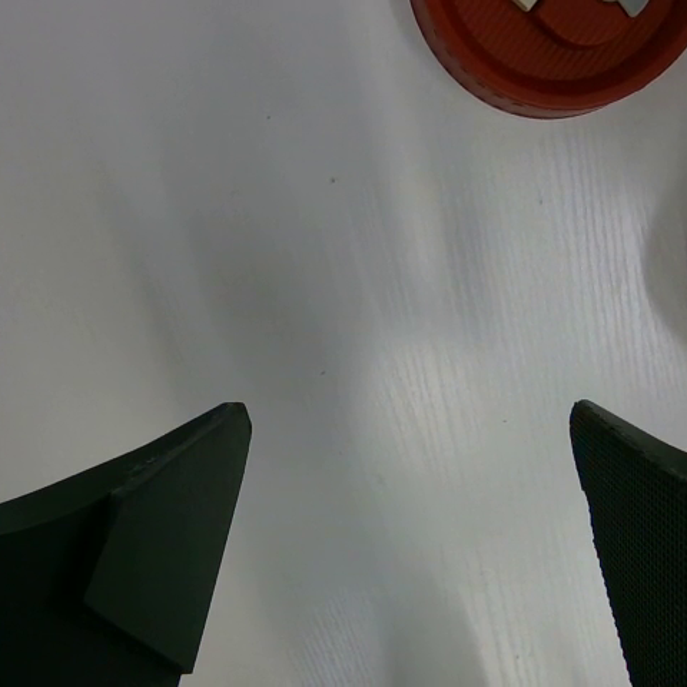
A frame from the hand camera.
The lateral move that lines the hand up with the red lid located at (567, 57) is 6.0 centimetres right.
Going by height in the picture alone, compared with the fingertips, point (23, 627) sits lower.
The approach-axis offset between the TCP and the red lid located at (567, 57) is 13.4 centimetres.
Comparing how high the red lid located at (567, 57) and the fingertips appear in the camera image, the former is higher.
